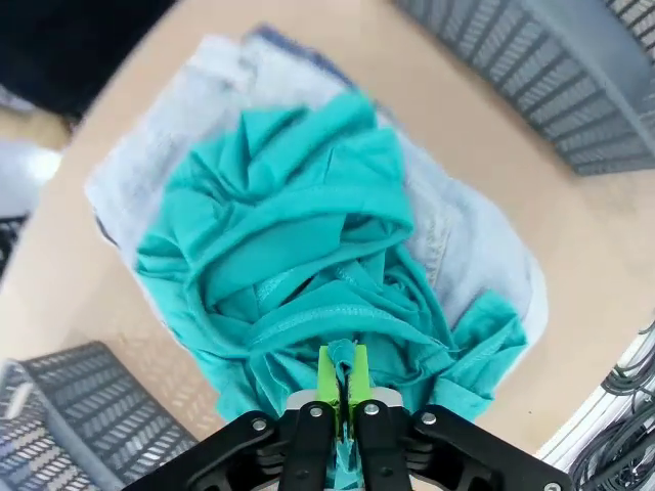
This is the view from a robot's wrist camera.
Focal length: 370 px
For the spot at pixel column 281, row 15 and the spot at pixel column 384, row 283, whose distance to the camera is larger?
The spot at pixel column 281, row 15 is more distant.
camera to the spot at pixel column 204, row 92 distance pls
It's roughly 20.6 cm from the lens.
Determine whether the spot at pixel column 317, row 175 is located at a distance greater than 33 cm from the camera. Yes or no?
No.
Looking at this photo, is the spot at pixel column 61, row 409 farther from the camera than the spot at pixel column 373, row 158? Yes or no?
Yes.
